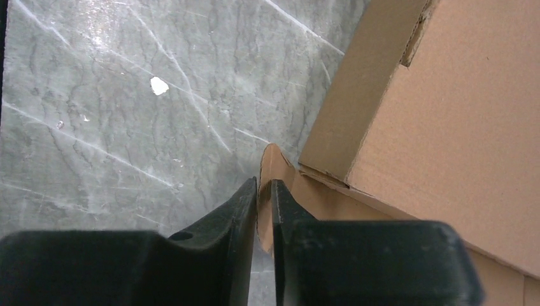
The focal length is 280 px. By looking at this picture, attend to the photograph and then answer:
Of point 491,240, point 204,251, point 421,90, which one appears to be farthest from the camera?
point 491,240

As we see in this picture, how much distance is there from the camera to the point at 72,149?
0.149 meters

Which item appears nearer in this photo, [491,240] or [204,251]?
[204,251]

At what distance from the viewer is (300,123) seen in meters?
0.183

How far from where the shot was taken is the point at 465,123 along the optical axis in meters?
0.139

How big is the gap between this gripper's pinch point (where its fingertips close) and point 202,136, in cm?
5.0

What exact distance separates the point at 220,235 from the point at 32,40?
0.149 meters

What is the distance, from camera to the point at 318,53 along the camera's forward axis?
18.0 centimetres

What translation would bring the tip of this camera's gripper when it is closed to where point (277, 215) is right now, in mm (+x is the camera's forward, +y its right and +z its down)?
(-56, 7, 3)

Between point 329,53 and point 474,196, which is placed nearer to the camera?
point 474,196

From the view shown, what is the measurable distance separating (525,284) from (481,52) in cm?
22.6

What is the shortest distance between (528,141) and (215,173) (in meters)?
0.181

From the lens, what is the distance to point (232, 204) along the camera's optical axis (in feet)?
0.340

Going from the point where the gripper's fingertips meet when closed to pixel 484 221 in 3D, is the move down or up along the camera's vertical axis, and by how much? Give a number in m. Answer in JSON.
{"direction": "down", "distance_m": 0.020}

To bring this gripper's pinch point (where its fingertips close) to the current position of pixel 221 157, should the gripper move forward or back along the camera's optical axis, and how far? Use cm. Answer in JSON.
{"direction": "forward", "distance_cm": 2.2}

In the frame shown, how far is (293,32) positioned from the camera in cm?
17.4

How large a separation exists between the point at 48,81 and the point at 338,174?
156mm

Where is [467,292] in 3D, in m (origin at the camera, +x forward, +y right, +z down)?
(0.029, 0.020, 0.015)

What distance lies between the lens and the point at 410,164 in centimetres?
13.3

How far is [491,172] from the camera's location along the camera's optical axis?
0.486ft

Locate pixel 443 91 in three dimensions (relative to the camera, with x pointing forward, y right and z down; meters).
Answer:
(0.133, 0.081, -0.029)

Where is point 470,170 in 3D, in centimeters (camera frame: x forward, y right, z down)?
(14.3, 10.2, 1.0)

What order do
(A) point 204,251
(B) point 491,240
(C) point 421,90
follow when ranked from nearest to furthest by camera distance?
(A) point 204,251 → (C) point 421,90 → (B) point 491,240

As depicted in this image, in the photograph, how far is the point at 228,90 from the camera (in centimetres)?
16.8

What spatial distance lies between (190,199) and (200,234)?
0.333ft

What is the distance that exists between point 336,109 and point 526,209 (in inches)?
4.92
